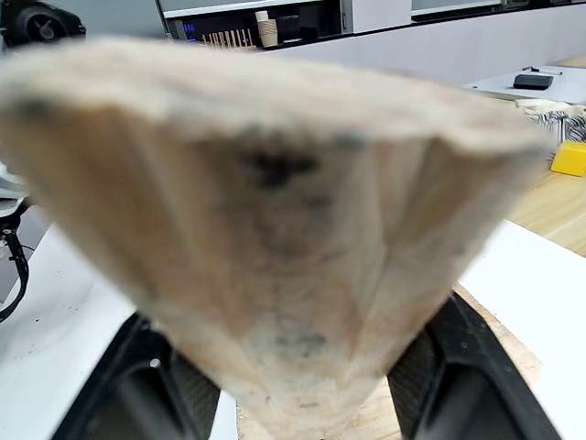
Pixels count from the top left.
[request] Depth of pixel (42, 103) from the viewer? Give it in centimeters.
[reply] about 3.2 centimeters
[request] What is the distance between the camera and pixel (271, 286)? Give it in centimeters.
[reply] about 4.8 centimeters
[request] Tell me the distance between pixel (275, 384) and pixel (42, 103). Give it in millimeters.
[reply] about 65 millimeters
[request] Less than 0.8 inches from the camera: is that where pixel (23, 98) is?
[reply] no
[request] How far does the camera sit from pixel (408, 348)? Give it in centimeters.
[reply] about 6.4 centimeters
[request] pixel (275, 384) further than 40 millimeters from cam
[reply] yes
